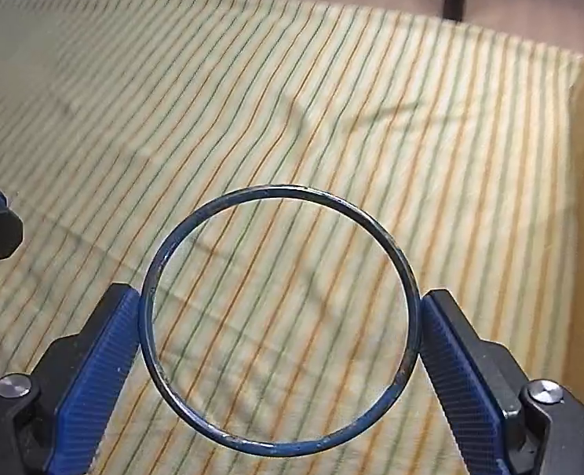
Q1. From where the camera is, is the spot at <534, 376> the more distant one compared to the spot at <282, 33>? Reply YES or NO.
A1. NO

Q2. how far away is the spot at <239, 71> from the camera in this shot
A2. ~27.5 cm

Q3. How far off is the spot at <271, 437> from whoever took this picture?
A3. ~18.0 cm

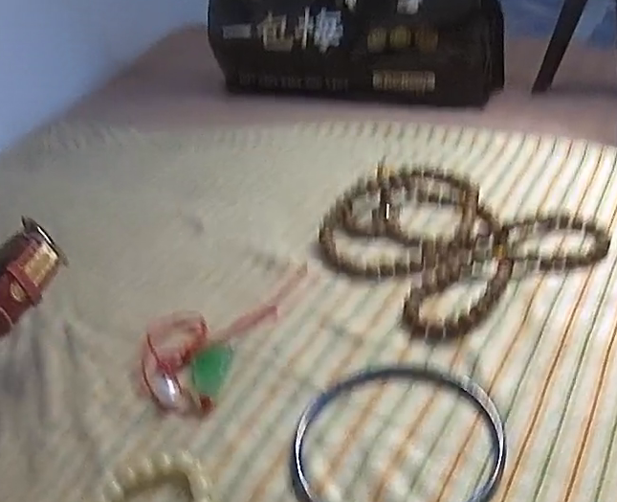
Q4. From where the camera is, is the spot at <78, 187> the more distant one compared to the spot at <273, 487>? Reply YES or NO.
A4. YES

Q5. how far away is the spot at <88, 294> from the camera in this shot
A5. ~30.1 cm

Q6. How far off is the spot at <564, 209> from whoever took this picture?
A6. ~28.2 cm

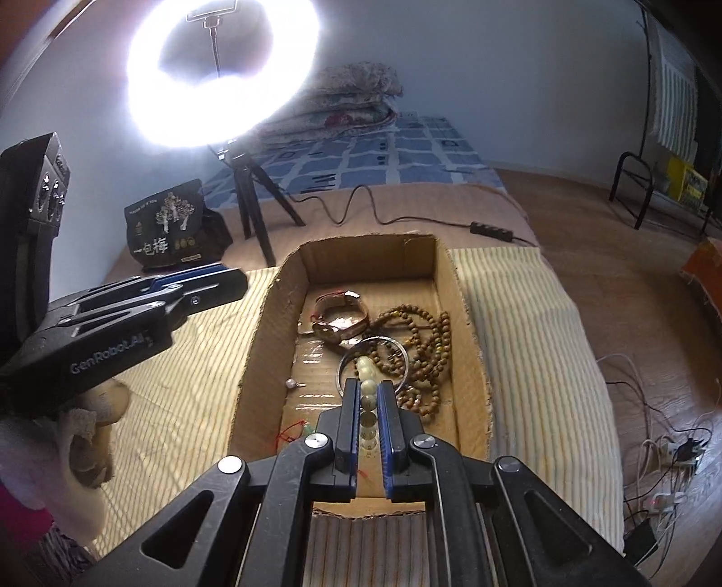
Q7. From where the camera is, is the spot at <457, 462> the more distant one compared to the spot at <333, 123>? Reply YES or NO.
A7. NO

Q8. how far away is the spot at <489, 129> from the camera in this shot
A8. ~122.2 cm

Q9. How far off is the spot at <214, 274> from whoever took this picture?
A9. ~13.8 cm

